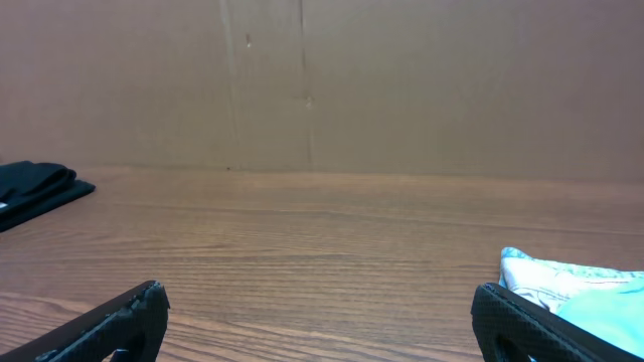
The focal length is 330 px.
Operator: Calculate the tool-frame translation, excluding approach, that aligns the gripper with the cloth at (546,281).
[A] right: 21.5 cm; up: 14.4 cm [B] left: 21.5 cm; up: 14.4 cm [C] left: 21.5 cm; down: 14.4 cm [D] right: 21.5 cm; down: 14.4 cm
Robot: [D]
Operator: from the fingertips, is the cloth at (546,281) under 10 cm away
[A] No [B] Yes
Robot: [A]
